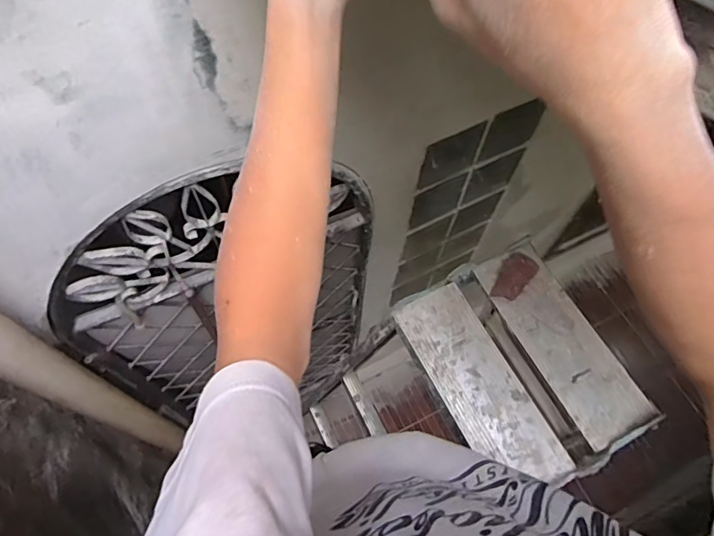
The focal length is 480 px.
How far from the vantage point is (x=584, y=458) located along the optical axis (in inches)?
23.52

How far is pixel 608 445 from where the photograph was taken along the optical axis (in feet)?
1.99

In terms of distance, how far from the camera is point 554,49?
0.18 metres

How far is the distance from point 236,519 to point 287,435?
0.171 feet

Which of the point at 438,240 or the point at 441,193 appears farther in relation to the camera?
the point at 438,240

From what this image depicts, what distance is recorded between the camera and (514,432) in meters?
0.62

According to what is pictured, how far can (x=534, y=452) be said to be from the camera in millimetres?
609

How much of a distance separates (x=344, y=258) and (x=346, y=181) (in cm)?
40.0

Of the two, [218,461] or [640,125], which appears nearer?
[640,125]

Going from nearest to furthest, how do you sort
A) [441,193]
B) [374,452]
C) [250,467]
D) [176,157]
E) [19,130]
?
[250,467], [374,452], [19,130], [176,157], [441,193]

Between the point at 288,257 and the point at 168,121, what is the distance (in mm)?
493

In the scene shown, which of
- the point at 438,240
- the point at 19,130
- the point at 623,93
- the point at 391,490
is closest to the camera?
the point at 623,93

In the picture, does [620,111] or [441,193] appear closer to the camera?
[620,111]

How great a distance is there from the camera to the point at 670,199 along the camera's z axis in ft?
0.72

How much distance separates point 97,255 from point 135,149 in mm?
281

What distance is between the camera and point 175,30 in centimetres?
60.0

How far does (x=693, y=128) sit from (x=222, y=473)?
0.27 meters

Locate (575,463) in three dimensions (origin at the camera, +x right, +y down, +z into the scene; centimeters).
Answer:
(27.2, 24.3, 60.2)

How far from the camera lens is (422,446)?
1.655ft

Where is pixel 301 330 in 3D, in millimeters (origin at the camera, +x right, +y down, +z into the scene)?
(-38, 43, 329)

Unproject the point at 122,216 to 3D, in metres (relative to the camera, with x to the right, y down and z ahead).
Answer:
(-0.401, -0.088, 0.826)

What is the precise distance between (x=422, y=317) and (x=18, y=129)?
0.57 metres

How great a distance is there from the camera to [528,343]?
0.67 meters
